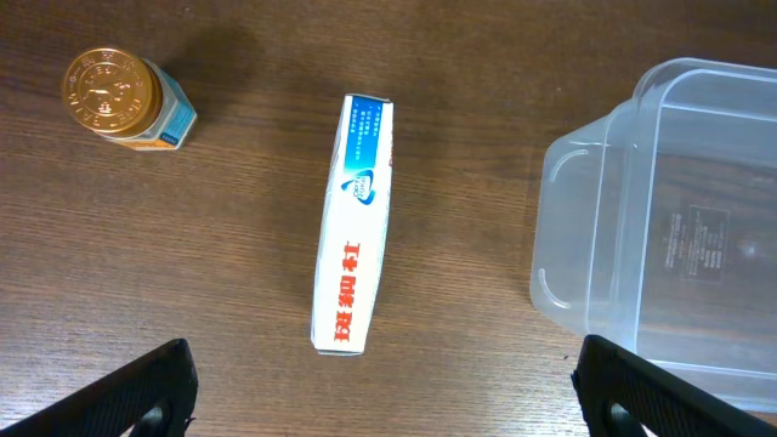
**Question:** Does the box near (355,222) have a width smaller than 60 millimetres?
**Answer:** yes

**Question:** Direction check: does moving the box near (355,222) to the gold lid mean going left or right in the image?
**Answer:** left

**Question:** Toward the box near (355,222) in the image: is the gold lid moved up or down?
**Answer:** down

